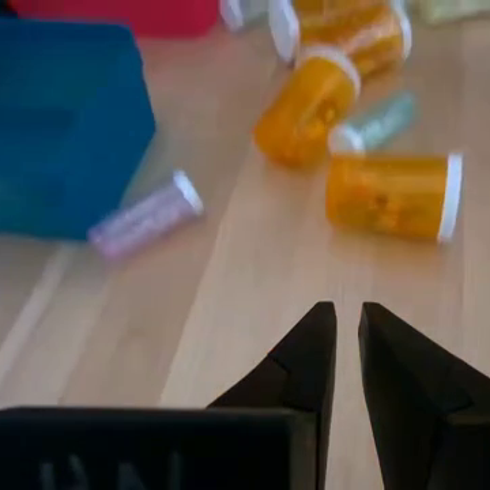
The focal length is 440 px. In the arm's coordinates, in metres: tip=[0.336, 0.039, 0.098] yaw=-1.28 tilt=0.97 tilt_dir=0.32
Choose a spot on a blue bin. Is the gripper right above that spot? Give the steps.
Blue bin: at (11, 120)
Spot straight below the gripper: (342, 431)
Gap right in the picture ~ -0.234 m
Gap up in the picture ~ 0.218 m
Picture right, in the arm's axes = (cos(yaw), sin(yaw)) = (cos(-1.28), sin(-1.28)) = (0.287, -0.958)
Picture up, in the arm's axes = (-sin(yaw), cos(yaw)) = (0.958, 0.287)
Move = gap right * picture right + gap up * picture up = -0.234 * (0.287, -0.958) + 0.218 * (0.958, 0.287) = (0.142, 0.287) m
New position = tip + move = (0.336, 0.039) + (0.142, 0.287) = (0.478, 0.326) m
Distance to move = sqrt(0.142**2 + 0.287**2) = 0.320 m
Lined up (within 0.02 m)? 0.320 >= 0.02, so no
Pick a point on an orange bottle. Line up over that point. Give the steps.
Orange bottle: at (392, 192)
Spot straight below the gripper: (342, 431)
Gap right in the picture ~ 0.031 m
Gap up in the picture ~ 0.111 m
Picture right, in the arm's axes = (cos(yaw), sin(yaw)) = (cos(-1.28), sin(-1.28)) = (0.287, -0.958)
Picture up, in the arm's axes = (-sin(yaw), cos(yaw)) = (0.958, 0.287)
Move = gap right * picture right + gap up * picture up = 0.031 * (0.287, -0.958) + 0.111 * (0.958, 0.287) = (0.115, 0.002) m
New position = tip + move = (0.336, 0.039) + (0.115, 0.002) = (0.451, 0.041) m
Distance to move = sqrt(0.115**2 + 0.002**2) = 0.115 m
Lined up to begin with (within 0.02 m)? 0.115 >= 0.02, so no
